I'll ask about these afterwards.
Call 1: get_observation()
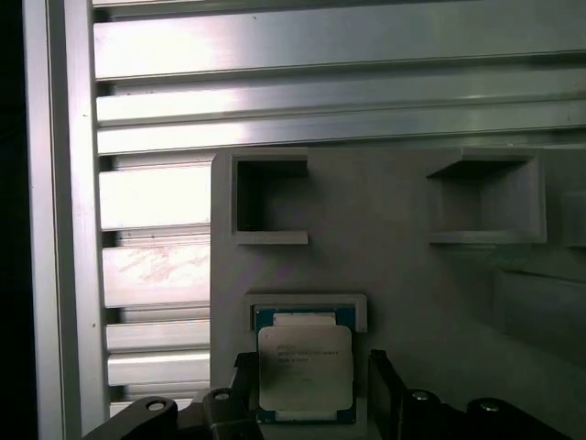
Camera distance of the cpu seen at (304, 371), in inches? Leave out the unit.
6.4
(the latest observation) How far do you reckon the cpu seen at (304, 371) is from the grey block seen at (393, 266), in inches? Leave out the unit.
2.6
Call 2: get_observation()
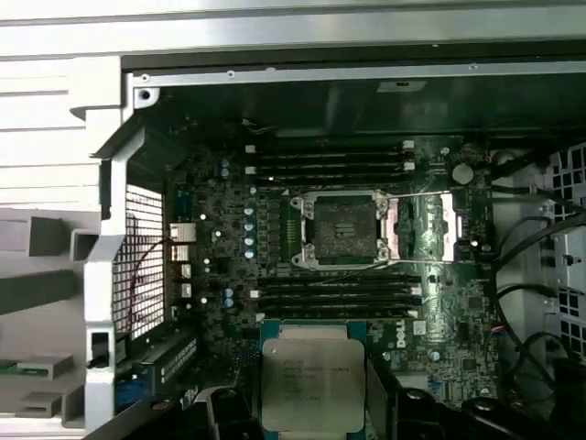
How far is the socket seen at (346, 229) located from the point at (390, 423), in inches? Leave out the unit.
9.6
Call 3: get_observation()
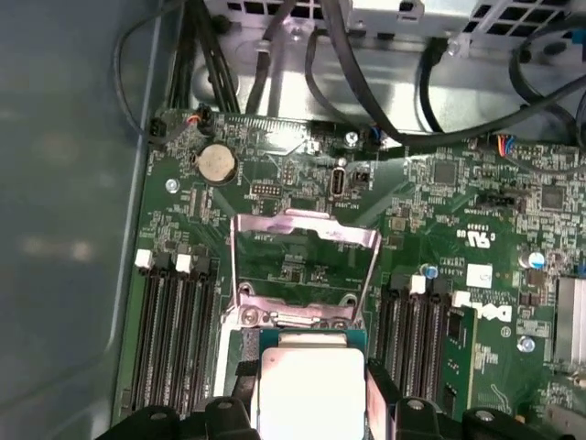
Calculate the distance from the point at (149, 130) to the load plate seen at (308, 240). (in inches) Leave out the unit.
4.1
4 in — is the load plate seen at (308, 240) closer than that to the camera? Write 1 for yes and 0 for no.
0
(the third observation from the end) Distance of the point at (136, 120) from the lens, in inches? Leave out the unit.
7.5
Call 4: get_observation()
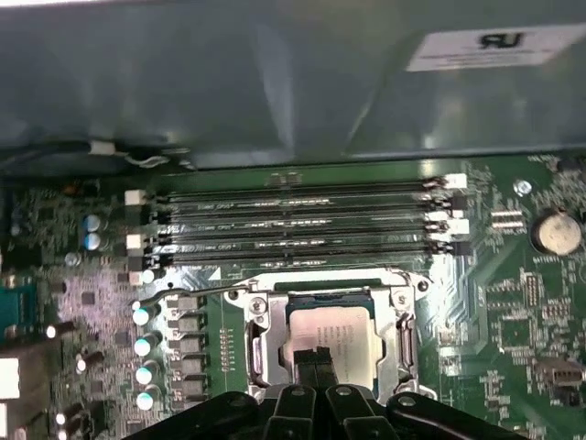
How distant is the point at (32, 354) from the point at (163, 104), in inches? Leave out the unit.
5.5
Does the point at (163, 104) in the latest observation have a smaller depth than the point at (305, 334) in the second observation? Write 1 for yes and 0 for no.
1
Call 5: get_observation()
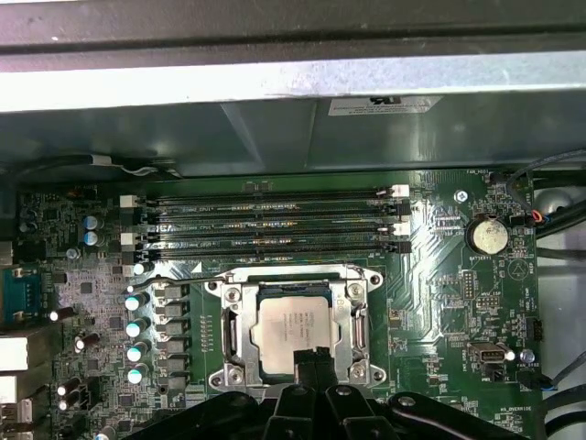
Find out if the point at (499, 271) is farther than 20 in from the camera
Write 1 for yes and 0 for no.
0
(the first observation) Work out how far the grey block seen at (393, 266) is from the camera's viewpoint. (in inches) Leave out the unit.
7.1
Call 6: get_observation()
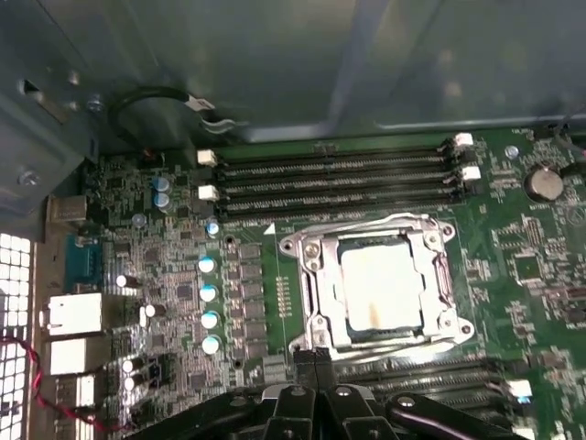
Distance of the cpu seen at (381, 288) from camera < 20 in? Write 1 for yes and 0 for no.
1
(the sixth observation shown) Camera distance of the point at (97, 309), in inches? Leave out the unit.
6.5
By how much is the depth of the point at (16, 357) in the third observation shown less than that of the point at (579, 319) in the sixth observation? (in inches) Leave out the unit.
3.2
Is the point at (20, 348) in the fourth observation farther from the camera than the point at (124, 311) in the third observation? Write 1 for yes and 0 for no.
0
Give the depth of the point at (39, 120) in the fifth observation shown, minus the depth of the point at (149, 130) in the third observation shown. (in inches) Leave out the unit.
-3.1
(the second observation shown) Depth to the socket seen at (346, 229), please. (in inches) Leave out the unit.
13.7
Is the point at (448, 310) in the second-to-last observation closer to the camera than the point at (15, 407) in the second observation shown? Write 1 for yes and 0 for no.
1
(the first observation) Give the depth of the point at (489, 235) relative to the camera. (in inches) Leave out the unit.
5.6
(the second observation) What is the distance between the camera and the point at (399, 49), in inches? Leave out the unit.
8.0
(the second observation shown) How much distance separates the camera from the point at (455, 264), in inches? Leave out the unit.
13.7
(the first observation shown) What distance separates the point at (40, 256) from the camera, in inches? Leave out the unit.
7.4
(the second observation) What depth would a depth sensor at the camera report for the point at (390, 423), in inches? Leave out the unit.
4.4
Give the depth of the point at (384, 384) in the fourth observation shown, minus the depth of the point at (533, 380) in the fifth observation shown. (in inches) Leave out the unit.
-1.1
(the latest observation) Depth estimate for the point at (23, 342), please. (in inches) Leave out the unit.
5.9
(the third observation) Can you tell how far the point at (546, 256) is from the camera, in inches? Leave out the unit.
7.5
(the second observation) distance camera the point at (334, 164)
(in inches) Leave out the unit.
13.9
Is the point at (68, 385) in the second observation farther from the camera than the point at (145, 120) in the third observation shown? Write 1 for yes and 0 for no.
1
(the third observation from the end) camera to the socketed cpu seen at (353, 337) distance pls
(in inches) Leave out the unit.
6.8
